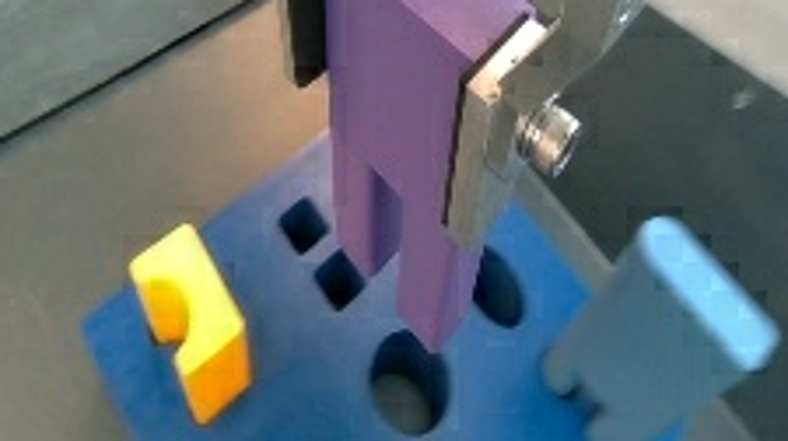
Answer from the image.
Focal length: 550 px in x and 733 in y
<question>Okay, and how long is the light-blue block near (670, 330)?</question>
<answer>8.0 centimetres.</answer>
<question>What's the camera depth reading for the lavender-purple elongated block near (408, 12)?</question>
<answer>11.9 centimetres.</answer>
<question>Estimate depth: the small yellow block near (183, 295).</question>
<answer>23.6 centimetres.</answer>
